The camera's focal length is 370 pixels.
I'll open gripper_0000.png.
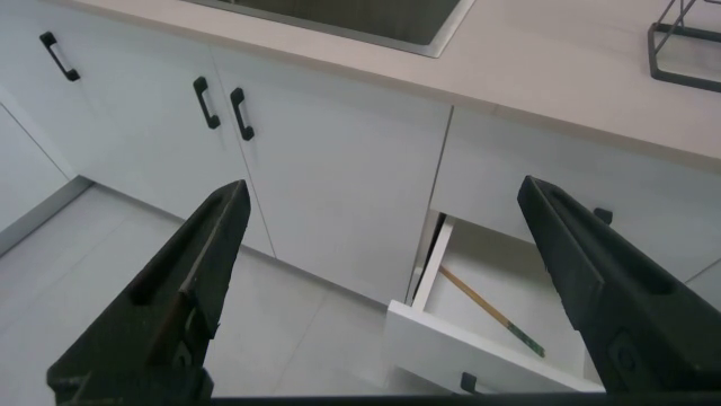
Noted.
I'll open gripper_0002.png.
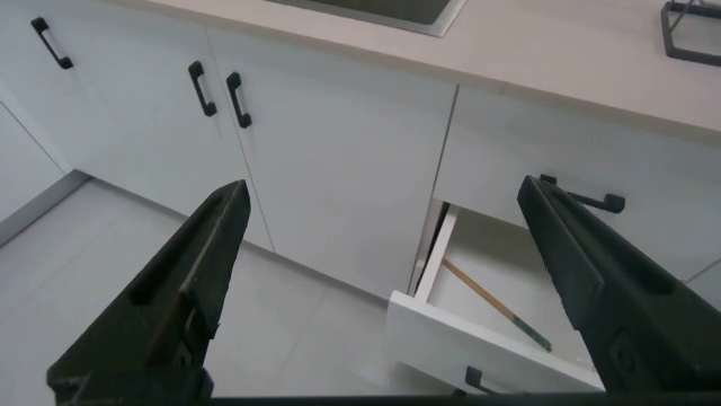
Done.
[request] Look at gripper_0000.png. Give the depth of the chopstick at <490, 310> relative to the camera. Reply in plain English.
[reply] Roughly 66 cm from the viewpoint.
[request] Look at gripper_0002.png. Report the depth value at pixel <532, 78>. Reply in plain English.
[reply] About 39 cm.
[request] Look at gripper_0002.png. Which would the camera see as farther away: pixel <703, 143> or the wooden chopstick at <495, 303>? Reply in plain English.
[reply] the wooden chopstick at <495, 303>
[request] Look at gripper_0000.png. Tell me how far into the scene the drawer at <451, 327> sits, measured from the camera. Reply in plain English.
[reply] That's 50 cm.
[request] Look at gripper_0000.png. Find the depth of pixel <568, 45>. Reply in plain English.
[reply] Roughly 52 cm.
